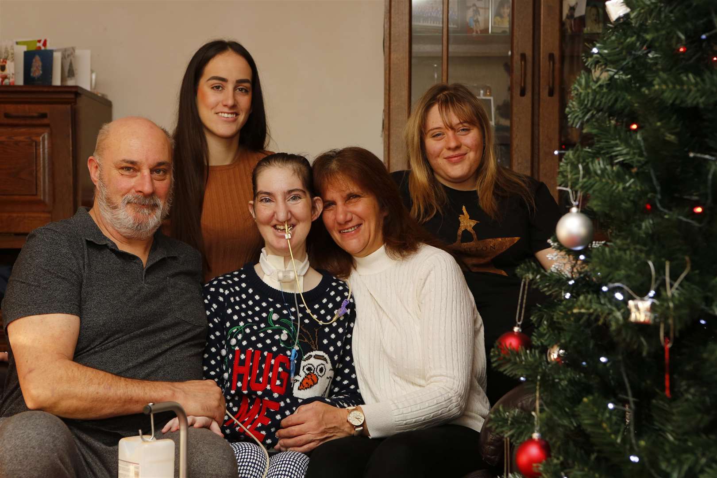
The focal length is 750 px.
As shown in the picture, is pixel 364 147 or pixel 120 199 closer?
pixel 120 199

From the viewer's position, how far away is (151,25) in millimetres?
3461

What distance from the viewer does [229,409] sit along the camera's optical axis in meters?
1.86

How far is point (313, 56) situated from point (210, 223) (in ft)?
4.92

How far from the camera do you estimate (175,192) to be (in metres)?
2.22

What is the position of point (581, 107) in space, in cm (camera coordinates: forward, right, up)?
(121, 36, 21)

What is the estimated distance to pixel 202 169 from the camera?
2.27m

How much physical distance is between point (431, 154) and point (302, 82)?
1394 mm

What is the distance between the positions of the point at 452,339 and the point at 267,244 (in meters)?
0.56

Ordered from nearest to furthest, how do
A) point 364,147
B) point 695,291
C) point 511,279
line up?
point 695,291, point 511,279, point 364,147

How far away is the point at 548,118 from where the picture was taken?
316cm

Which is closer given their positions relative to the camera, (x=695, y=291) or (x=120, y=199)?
(x=695, y=291)

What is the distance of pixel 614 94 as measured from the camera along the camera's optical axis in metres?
1.17

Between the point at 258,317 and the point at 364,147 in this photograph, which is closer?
the point at 258,317

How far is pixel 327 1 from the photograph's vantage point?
3.47 metres

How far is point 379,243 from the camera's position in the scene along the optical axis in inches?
79.7

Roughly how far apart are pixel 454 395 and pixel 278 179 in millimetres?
717

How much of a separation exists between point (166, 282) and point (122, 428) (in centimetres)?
36

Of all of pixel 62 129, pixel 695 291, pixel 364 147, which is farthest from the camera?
pixel 364 147

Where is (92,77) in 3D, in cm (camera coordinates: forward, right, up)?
(330, -117, 71)

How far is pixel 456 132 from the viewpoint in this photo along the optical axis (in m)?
2.25

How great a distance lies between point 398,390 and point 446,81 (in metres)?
1.72

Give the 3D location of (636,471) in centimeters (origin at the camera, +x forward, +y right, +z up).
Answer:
(107, 40, -33)
